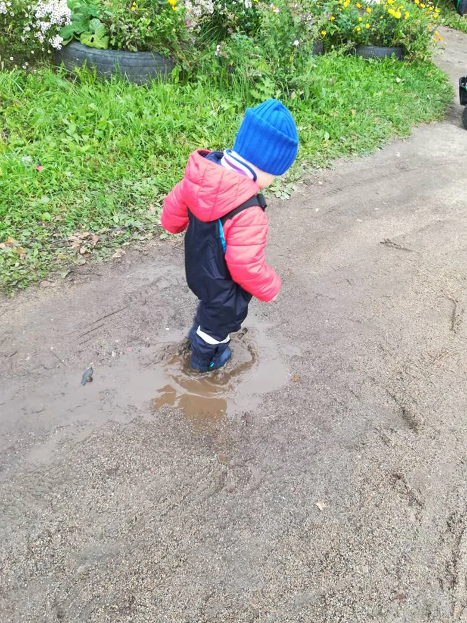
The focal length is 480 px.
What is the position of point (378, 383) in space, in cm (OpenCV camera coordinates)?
(89, 44, 295)

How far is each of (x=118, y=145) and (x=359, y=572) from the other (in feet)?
13.3

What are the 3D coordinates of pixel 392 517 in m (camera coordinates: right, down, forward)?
(0.75, 0.97, 2.28)

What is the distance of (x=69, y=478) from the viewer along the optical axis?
90.1 inches

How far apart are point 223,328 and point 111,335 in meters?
0.93

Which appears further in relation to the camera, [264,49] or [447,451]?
[264,49]

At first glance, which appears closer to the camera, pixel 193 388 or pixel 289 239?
pixel 193 388

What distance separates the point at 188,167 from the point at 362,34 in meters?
7.27

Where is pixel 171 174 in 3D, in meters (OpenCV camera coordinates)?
(-0.58, -1.28, 4.48)

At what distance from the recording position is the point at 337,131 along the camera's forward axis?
573 cm

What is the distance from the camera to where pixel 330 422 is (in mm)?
2686

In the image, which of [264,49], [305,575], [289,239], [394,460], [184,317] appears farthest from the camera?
[264,49]

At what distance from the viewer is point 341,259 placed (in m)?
3.98

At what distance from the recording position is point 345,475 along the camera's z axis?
7.99ft

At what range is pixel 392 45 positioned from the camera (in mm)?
7901

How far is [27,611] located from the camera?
1840mm

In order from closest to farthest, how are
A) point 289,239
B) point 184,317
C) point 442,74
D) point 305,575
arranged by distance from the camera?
point 305,575 → point 184,317 → point 289,239 → point 442,74

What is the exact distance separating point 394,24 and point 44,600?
8.98m

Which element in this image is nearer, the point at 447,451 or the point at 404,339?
the point at 447,451

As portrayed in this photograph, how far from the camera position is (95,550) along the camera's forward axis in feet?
6.70

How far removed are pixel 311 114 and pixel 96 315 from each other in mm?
4000

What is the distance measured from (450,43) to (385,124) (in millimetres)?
6551

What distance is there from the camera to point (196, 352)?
2.70 meters
